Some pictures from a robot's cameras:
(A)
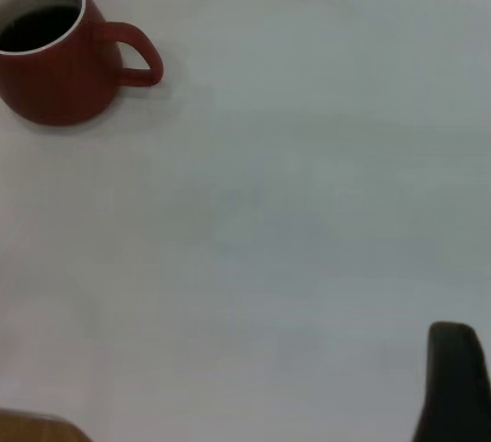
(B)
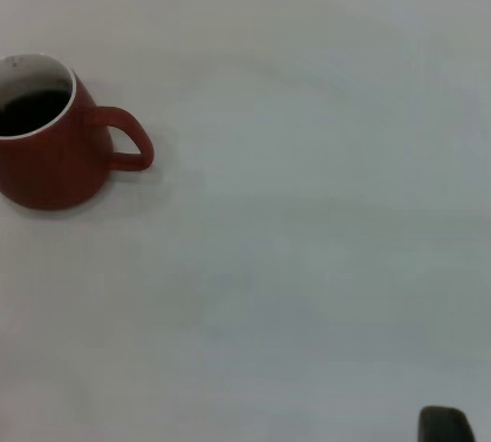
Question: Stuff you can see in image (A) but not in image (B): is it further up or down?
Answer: Down

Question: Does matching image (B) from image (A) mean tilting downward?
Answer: No

